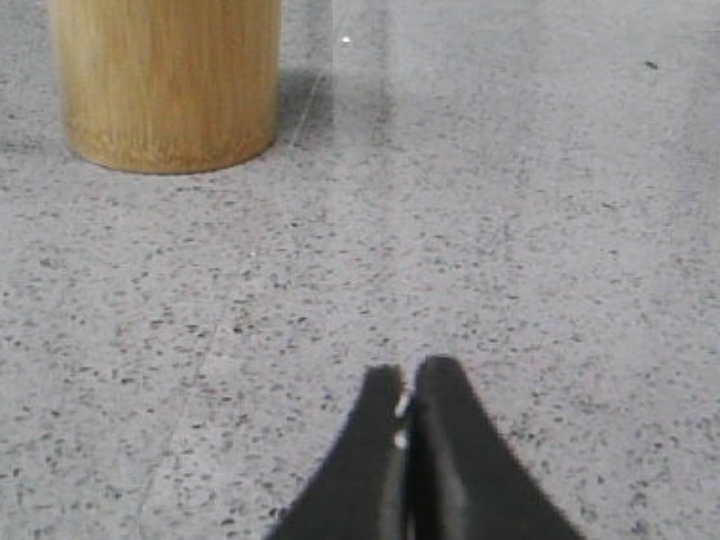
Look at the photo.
How far off is the spot at pixel x=289, y=179 from whoever took this picture? Reply in plain English. Answer: The camera is separated from the spot at pixel x=289, y=179 by 33.8 cm.
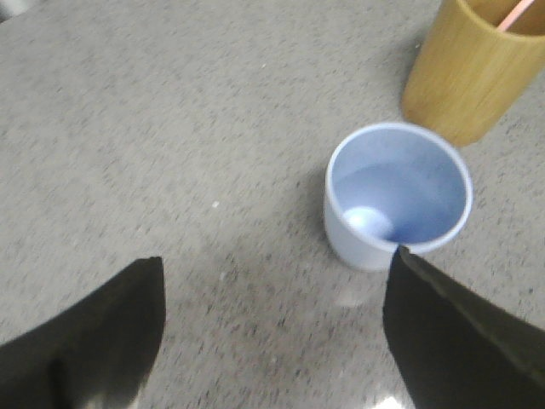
How far off is the spot at pixel x=299, y=83 from whoever took this picture? Reply in plain English. Answer: The camera is separated from the spot at pixel x=299, y=83 by 38.8 cm.
